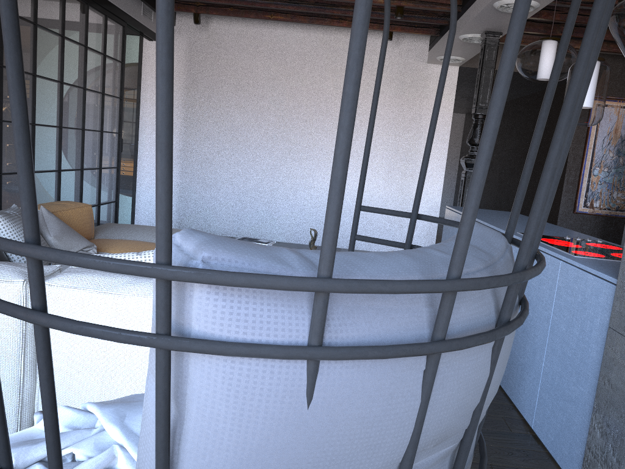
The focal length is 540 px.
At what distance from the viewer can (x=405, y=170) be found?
6904mm

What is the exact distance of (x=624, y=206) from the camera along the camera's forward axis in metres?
6.82

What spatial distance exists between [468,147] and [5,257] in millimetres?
10594

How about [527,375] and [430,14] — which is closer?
[527,375]

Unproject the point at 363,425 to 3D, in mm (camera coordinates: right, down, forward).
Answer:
(44, 161, 466)

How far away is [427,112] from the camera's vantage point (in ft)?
22.3

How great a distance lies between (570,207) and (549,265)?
16.1 feet

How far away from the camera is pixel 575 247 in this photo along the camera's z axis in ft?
8.91

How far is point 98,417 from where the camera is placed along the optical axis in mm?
769

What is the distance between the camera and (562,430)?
223 centimetres

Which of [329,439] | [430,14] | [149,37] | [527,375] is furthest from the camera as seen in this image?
[149,37]

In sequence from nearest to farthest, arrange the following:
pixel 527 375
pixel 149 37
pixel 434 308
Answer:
pixel 434 308, pixel 527 375, pixel 149 37

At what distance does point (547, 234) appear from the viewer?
325 centimetres

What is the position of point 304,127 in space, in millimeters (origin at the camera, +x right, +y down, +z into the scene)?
(-105, -1397, 6871)

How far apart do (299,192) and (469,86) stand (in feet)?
10.9

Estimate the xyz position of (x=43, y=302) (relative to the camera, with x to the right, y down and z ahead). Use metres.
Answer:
(-0.23, 0.05, 0.45)

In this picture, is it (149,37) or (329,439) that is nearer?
(329,439)

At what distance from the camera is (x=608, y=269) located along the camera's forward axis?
2.16 m

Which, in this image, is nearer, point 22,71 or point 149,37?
point 22,71

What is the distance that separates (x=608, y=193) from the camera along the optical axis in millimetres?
6803

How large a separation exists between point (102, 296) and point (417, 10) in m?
4.75

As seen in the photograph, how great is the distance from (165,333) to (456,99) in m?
10.3

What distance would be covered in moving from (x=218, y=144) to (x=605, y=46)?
4.63 m
